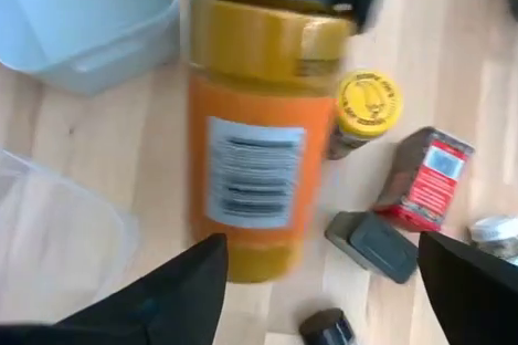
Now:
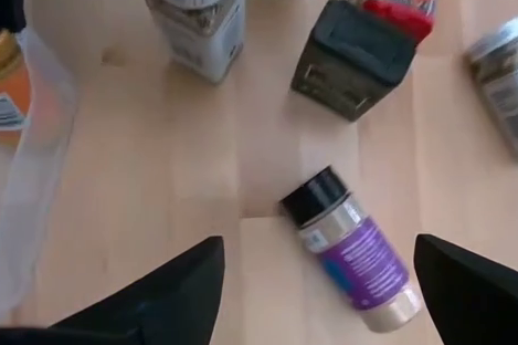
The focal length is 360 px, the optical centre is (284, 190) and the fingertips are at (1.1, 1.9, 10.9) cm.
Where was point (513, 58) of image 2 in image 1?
[503, 250]
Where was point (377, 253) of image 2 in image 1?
out of view
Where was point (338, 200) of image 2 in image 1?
out of view
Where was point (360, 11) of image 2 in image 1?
[386, 223]
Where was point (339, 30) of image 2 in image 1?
[368, 237]
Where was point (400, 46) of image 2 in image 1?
[407, 259]
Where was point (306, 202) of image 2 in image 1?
[318, 342]
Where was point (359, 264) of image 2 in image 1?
out of view
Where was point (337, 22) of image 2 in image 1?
[368, 231]
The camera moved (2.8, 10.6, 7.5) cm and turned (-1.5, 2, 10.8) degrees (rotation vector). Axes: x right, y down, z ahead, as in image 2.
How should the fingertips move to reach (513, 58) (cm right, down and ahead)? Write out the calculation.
Same point in image 1: (503, 250)
Lens distortion: small
Without the rotation = (503, 250) rotated by (1.5, -2, -10.8) degrees = (492, 199)
Shift in y = 199 − 58 = 141 px
Pixels from centre = 199 − 190 = 9 px
Depth = (focal length × move down − pixels from centre × move ahead) ÷ shift = (360 × 10.6 − 9 × 7.5) ÷ 141 = (3816 − 67.5) ÷ 141 = 3748.5 ÷ 141 = 26.6 cm
Right of the camera ≈ 17.1 cm
Down from the camera ≈ -9.9 cm
From the fingertips = (right, down, depth) − fingertips = (17.1, -9.9, 26.6) − (1.1, 1.9, 10.9) = (16.0, -11.8, 15.7) cm
Is that point where the fingertips would close? no
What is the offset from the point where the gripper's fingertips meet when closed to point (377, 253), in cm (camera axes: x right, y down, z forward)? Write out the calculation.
Same point in image 1: out of view, so can't triangulate
Estimated depth ≈ 22.9 cm
Right of the camera = (x − centre x) × depth ÷ focal length = (377 − 284) × 22.9 ÷ 360 = 5.9 cm
Down from the camera = (y − centre y) × depth ÷ focal length = (253 − 190) × 22.9 ÷ 360 = 4.0 cm
From the fingertips = (right, down, depth) − fingertips = (5.9, 4.0, 22.9) − (1.1, 1.9, 10.9) = (4.8, 2.1, 12.0) cm
Is that point where the fingertips would close? no
